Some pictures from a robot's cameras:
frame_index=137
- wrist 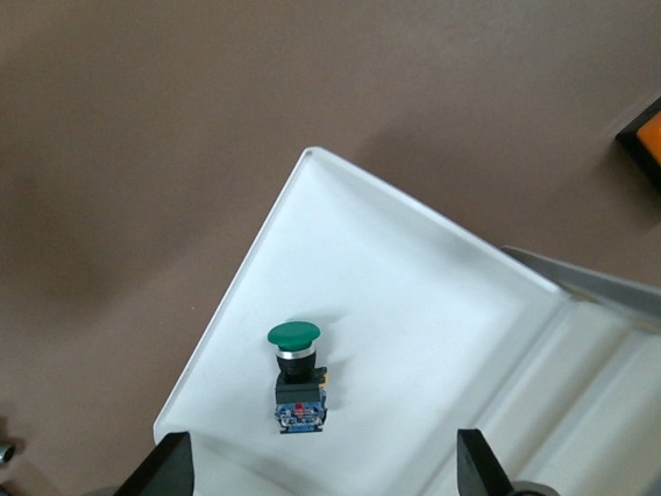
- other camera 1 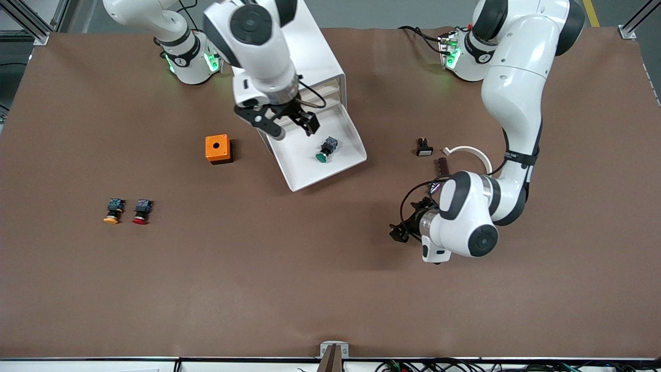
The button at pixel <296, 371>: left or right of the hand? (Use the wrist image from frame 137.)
Left.
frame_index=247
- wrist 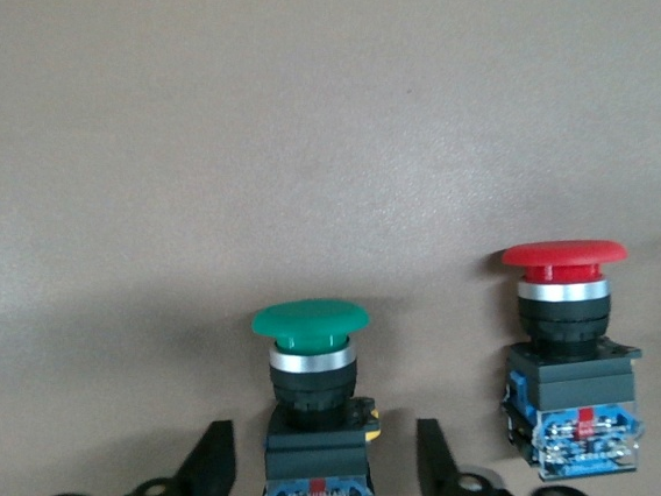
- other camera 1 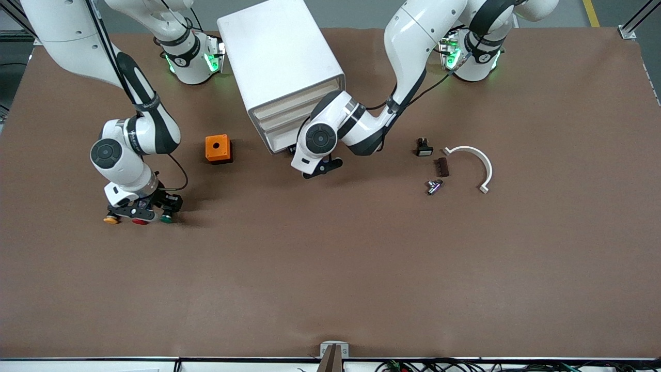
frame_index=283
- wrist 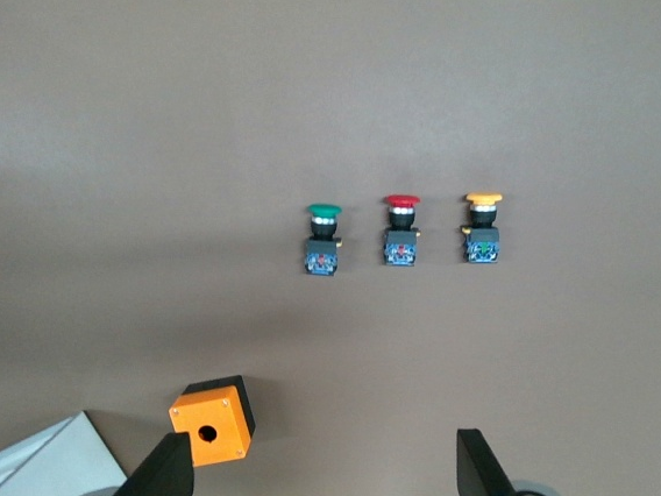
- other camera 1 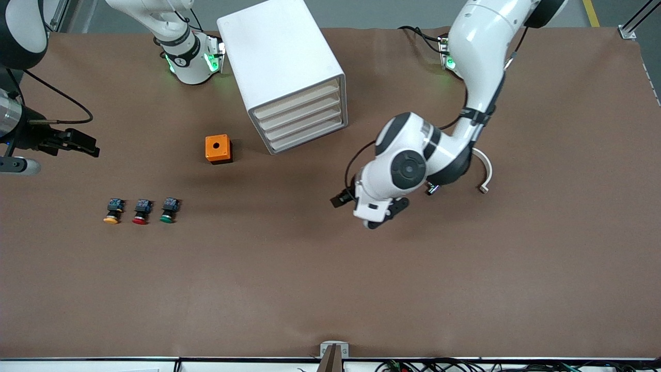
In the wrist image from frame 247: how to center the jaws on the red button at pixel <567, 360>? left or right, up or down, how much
0.080 metres to the right and 0.034 metres up.
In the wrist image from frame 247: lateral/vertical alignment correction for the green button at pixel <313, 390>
0.002 metres to the left and 0.025 metres up.
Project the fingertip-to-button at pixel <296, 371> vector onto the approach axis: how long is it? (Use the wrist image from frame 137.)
Approximately 0.158 metres.
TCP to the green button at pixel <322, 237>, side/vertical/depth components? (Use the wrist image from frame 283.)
0.021 metres to the left, 0.060 metres up and 0.357 metres forward.
